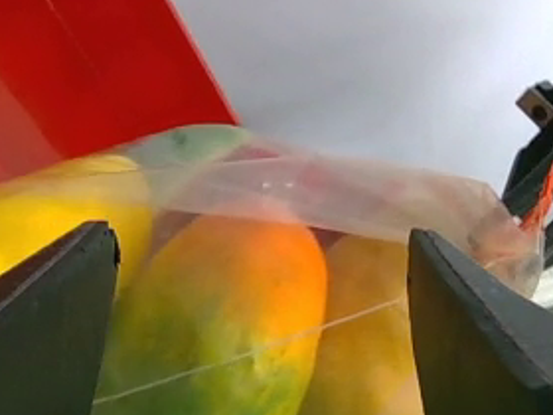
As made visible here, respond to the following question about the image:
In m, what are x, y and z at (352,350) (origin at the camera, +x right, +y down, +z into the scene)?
(0.019, 0.036, 0.199)

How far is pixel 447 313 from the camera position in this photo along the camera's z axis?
0.12 meters

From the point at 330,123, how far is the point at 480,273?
783 millimetres

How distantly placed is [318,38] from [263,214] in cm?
64.4

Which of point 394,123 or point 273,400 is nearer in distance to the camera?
point 273,400

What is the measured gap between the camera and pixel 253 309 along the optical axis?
194 mm

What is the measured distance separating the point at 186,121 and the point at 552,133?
368 millimetres

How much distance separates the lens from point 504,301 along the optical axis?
4.13 inches

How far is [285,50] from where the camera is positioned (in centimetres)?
83.6

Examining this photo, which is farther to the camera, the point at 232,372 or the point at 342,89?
the point at 342,89

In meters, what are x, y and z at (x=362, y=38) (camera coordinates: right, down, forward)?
(0.093, -0.183, 0.826)

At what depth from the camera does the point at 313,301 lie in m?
0.20

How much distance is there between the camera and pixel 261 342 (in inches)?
7.55

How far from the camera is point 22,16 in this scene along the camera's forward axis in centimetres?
49.9

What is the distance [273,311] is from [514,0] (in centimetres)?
69.8

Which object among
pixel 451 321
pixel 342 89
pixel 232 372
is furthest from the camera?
pixel 342 89

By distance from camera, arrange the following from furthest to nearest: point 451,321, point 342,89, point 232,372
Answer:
1. point 342,89
2. point 232,372
3. point 451,321

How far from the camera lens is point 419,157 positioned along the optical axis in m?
0.92

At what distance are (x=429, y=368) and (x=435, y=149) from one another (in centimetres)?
80.6

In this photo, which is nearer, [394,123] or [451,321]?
[451,321]

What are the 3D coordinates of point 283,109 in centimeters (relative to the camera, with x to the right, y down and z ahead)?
(0.8, -11.3, 88.1)

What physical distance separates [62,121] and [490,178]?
588mm

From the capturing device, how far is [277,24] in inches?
32.18
